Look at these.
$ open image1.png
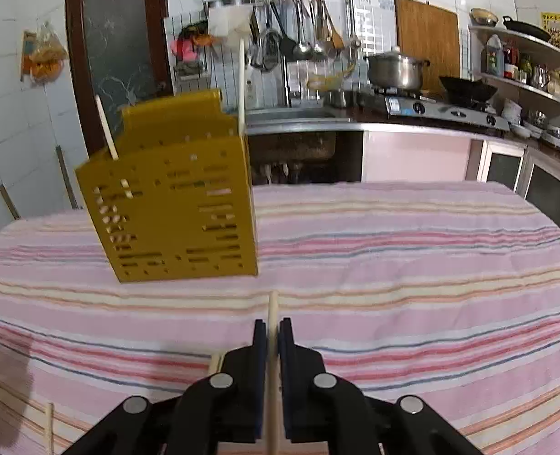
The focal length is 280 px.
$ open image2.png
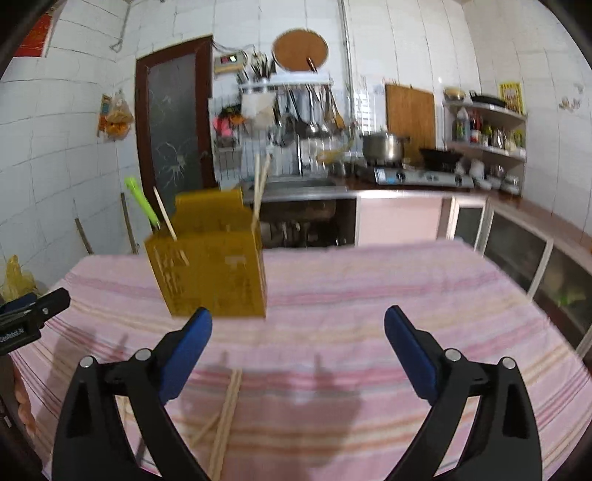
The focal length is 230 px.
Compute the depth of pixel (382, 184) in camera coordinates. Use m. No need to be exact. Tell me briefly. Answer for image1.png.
Depth: 0.40 m.
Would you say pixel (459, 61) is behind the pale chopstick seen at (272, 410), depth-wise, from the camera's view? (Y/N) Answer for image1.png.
Y
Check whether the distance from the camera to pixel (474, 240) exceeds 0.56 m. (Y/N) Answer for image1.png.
N
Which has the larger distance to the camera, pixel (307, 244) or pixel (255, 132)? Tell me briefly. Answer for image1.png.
Pixel (255, 132), it's more distant.
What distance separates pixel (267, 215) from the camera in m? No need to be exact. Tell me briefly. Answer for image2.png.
I'd estimate 1.11 m.
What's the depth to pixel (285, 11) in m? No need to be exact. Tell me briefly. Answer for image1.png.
Estimated at 1.08 m.
